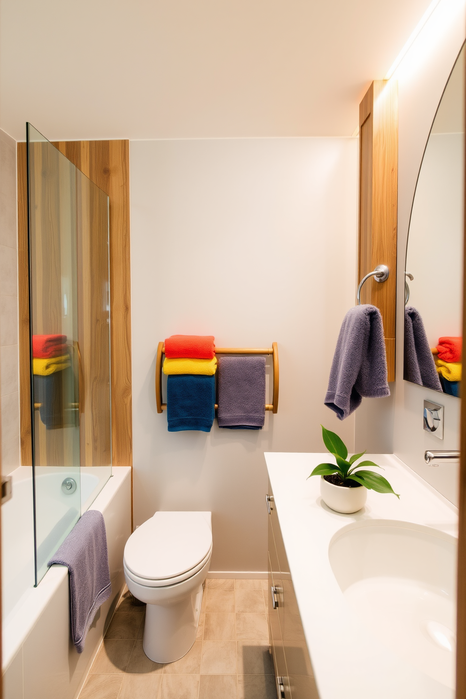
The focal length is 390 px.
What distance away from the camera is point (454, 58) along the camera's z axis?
113cm

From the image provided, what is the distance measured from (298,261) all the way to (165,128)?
92 centimetres

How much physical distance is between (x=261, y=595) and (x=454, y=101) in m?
2.20

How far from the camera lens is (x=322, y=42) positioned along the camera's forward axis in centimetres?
137

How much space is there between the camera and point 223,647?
169 cm

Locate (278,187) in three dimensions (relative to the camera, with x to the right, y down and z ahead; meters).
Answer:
(0.23, -0.83, 2.00)

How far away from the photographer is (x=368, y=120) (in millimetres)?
1632

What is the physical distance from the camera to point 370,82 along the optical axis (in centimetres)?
158

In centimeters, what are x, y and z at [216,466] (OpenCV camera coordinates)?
(-9, 62, 209)

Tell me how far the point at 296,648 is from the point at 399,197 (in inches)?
58.8

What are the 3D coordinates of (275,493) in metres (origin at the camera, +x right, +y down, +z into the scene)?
(0.14, 0.46, 1.24)

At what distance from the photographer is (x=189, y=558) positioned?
1575mm

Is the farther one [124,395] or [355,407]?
[124,395]

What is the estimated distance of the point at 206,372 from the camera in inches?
74.7

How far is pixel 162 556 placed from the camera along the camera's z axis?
5.21 ft

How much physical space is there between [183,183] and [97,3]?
33.2 inches

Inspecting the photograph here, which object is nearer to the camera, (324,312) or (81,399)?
(81,399)

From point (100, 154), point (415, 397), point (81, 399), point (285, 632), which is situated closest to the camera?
point (285, 632)

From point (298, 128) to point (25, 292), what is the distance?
5.31 feet

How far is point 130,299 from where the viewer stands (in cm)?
205

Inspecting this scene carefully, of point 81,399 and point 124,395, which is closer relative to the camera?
point 81,399

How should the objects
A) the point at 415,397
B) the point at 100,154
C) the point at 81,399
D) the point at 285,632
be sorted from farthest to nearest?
the point at 100,154 → the point at 81,399 → the point at 415,397 → the point at 285,632

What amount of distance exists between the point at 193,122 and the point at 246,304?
0.91 metres
